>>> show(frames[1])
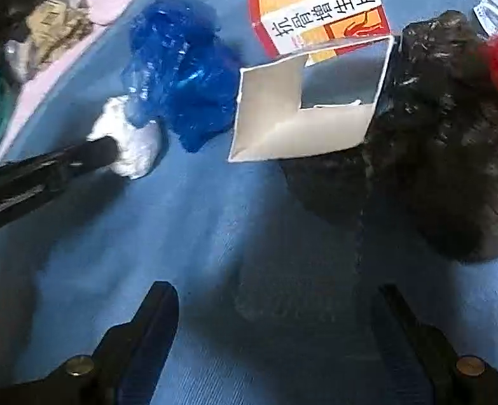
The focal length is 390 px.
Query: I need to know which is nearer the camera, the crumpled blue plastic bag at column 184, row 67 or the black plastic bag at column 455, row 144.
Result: The nearer one is the black plastic bag.
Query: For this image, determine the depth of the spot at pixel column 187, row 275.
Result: Maybe 20.4 centimeters.
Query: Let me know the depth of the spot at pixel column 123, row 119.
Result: Around 24.8 centimeters.
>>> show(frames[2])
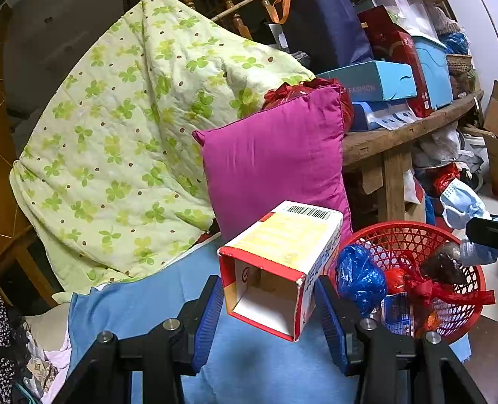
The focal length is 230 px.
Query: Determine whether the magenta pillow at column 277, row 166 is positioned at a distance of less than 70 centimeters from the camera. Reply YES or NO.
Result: YES.
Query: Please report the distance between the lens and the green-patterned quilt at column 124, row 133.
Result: 94.3 centimeters, roughly.
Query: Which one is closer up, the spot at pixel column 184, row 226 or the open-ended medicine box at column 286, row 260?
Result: It looks like the open-ended medicine box at column 286, row 260 is nearer.
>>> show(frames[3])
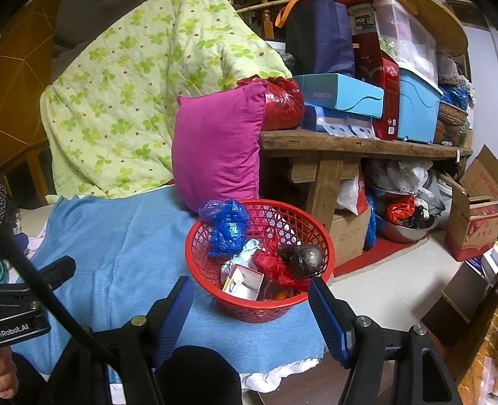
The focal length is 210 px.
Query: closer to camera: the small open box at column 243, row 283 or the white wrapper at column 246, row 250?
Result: The small open box is the nearer one.
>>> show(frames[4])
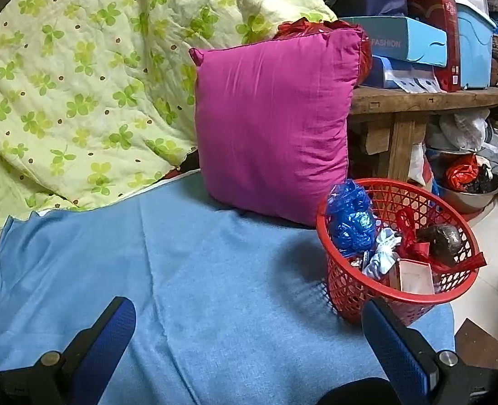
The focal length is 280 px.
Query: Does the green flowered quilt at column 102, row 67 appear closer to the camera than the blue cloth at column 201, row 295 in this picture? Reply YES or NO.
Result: NO.
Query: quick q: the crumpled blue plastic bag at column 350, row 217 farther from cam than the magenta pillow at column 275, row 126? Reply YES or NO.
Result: NO.
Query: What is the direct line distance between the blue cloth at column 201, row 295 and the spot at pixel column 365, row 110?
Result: Around 45.3 centimeters.
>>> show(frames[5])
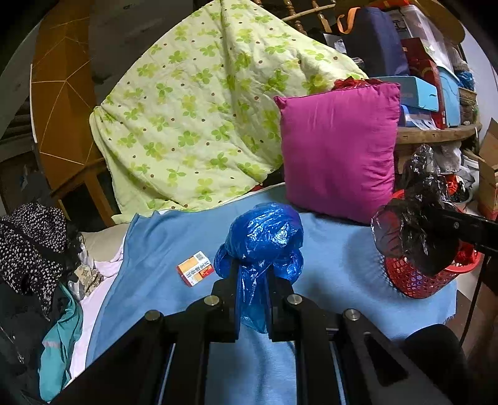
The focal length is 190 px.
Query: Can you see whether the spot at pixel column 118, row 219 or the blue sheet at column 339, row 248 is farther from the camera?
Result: The more distant is the spot at pixel column 118, row 219.
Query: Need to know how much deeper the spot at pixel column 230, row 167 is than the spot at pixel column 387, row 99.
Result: Looks like 70.4 centimeters.
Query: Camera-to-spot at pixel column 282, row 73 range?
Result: Close to 60.4 centimeters.
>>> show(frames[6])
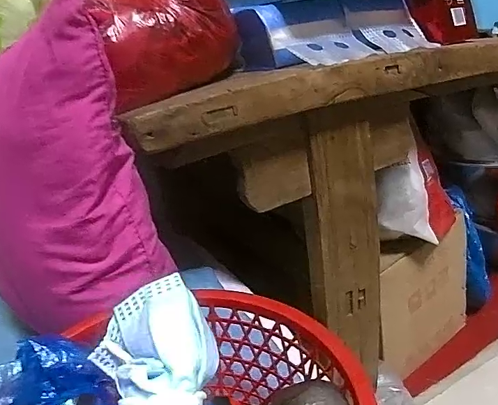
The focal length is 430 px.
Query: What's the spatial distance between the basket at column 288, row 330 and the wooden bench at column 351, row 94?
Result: Roughly 29.4 centimeters.
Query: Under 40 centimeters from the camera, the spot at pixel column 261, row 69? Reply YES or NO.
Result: NO.
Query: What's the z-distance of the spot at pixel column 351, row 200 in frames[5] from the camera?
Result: The camera is 42.8 centimeters from the spot at pixel column 351, row 200 in frames[5].
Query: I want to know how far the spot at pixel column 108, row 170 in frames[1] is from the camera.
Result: Maybe 28.9 centimeters.
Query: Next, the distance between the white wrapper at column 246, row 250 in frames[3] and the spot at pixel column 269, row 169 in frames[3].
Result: They're about 56.7 centimeters apart.
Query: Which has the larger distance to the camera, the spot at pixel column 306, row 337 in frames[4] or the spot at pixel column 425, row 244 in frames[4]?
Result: I'd go with the spot at pixel column 306, row 337 in frames[4].
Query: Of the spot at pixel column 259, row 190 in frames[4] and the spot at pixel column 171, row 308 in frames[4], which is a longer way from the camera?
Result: It would be the spot at pixel column 259, row 190 in frames[4].
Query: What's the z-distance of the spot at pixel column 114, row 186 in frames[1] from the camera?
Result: Approximately 27.6 centimeters.
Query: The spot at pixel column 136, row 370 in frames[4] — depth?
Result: 32.2 centimeters or so.
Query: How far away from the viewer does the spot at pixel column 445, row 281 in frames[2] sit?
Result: 21.7 centimeters.
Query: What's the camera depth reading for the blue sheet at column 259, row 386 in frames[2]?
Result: Depth: 28.2 centimeters.
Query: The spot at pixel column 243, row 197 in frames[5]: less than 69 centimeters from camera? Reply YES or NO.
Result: NO.
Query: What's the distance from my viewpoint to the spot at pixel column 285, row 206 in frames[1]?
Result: Somewhere near 19.8 centimeters.
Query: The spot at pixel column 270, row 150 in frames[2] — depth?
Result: About 40.4 centimeters.
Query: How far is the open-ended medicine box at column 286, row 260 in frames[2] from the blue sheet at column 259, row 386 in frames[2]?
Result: Just about 32.2 centimeters.
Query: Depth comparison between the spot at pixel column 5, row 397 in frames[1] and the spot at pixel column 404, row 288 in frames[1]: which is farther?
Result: The spot at pixel column 404, row 288 in frames[1] is deeper.
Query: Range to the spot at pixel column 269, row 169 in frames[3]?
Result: I'd say 86.2 centimeters.
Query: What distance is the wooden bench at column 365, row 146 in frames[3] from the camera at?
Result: Somewhere near 57.2 centimeters.
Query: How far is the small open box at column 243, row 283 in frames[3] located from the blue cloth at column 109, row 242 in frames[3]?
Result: That's roughly 51.1 centimeters.
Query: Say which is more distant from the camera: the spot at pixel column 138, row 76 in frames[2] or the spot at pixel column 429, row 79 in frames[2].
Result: The more distant is the spot at pixel column 138, row 76 in frames[2].
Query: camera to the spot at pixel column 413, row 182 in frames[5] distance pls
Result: 12.7 centimeters, roughly.
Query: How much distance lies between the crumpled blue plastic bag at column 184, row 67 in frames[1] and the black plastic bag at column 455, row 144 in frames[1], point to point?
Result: Straight line: 15.7 centimeters.
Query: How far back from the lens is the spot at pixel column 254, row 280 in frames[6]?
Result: Approximately 70.8 centimeters.
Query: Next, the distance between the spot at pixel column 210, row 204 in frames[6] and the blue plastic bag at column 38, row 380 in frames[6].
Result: I'd say 56.5 centimeters.
